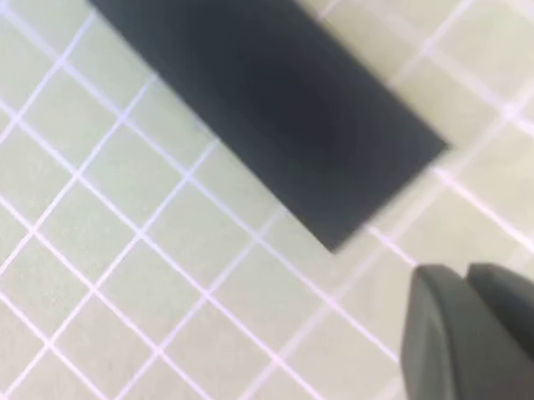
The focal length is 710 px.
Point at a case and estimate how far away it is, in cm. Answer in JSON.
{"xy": [272, 71], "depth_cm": 32.2}
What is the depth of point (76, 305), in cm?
40.3
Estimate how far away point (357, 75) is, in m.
0.31
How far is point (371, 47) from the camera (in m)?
0.36
